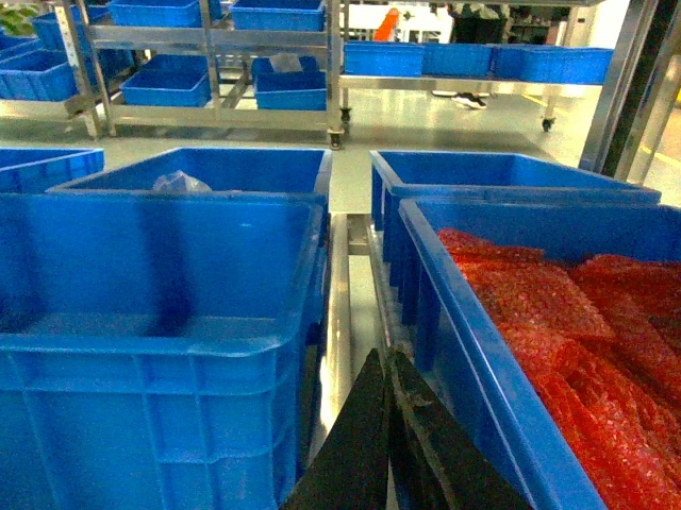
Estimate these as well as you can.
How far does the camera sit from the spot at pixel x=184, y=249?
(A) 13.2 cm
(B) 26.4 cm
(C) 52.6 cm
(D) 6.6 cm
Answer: C
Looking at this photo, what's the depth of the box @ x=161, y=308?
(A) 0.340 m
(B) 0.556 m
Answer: B
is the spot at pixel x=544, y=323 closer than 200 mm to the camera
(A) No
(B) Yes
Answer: A
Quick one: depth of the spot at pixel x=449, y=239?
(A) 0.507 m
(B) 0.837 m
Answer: A
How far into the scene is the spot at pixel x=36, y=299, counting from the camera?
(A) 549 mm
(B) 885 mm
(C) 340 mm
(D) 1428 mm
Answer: A
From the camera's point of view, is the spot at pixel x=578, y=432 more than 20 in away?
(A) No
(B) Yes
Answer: A
